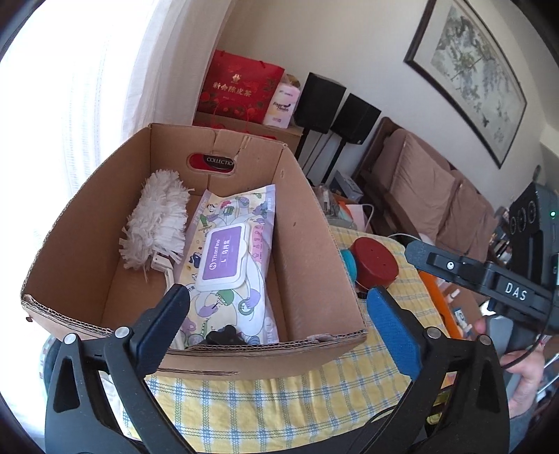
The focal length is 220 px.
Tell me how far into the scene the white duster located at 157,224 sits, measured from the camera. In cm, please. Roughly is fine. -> 25
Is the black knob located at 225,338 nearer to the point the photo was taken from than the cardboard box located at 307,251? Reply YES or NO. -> YES.
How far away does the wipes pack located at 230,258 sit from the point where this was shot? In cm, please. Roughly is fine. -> 27
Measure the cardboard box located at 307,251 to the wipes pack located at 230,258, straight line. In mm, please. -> 99
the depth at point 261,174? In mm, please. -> 398
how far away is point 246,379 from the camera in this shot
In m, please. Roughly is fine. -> 0.18
